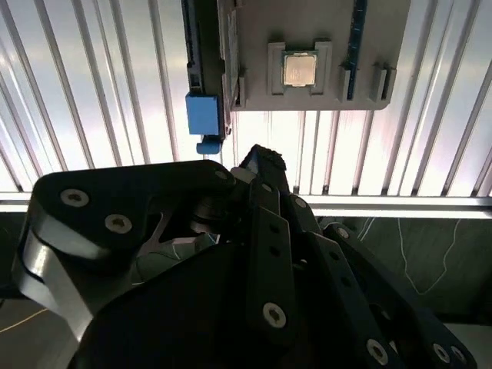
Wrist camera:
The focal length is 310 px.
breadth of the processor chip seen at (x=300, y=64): 3.3 centimeters
